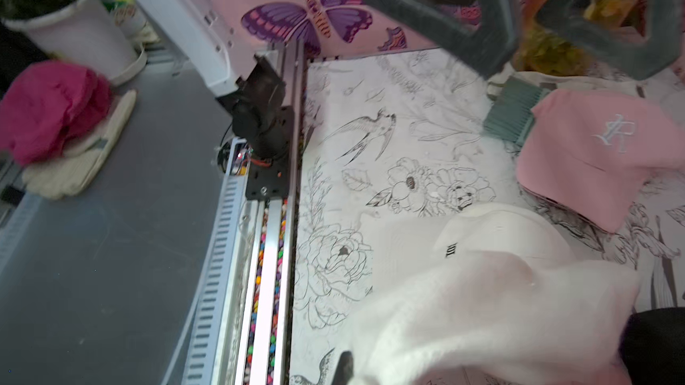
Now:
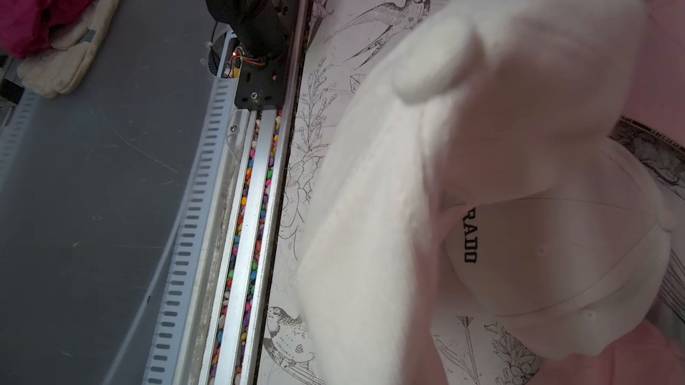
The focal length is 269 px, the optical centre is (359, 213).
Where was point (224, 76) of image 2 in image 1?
[232, 174]
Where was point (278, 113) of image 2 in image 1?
[283, 202]
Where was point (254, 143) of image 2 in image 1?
[264, 228]
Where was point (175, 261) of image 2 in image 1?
[193, 345]
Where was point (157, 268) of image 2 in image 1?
[174, 354]
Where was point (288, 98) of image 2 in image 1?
[291, 189]
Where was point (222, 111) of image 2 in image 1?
[232, 203]
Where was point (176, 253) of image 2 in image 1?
[194, 336]
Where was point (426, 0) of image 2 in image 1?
[392, 115]
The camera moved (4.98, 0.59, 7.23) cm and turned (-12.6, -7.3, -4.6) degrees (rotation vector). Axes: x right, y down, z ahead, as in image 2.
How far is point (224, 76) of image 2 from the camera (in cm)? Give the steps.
Same point in image 1: (232, 174)
Lens distortion: small, but non-square pixels can throw off triangulation
Estimated depth: about 40.6 cm
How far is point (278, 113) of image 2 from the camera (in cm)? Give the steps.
Same point in image 1: (283, 202)
Lens distortion: small
Corrected for the turn = (283, 202) rotated by (12.6, 7.3, 4.6) degrees = (320, 138)
Parallax in x = 320 - 278 = 42 px
Pixels from centre = 320 - 359 = -39 px
Depth = (focal length * move right - pixels from centre * move ahead) / parallax = (269 * 4.98 - (-39) * 7.23) / 42 = (1339.62 - (-281.97)) / 42 = 1621.59 / 42 = 38.6 cm
